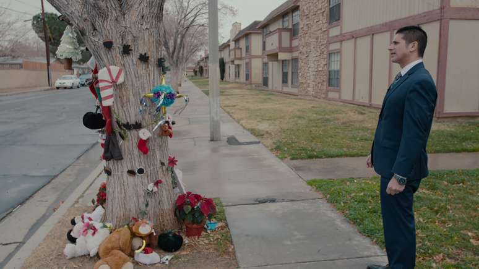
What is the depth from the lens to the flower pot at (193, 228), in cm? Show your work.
Edge pixels: (184, 228), (204, 228)
True size parallel to the image plane ≈ 21.2 cm
Apparent size = 204 − 184 = 20 px
Focal length ≈ 420 px
Depth = focal length × true size ÷ apparent size = 420 × 21.2 ÷ 20 = 445.2 cm
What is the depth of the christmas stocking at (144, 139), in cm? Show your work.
Edge pixels: (145, 128), (142, 153)
True size parallel to the image plane ≈ 25.2 cm
Apparent size = √((145 − 142)² + (153 − 128)²) = 25 px
Depth = focal length × true size ÷ apparent size = 420 × 25.2 ÷ 25 = 423.4 cm
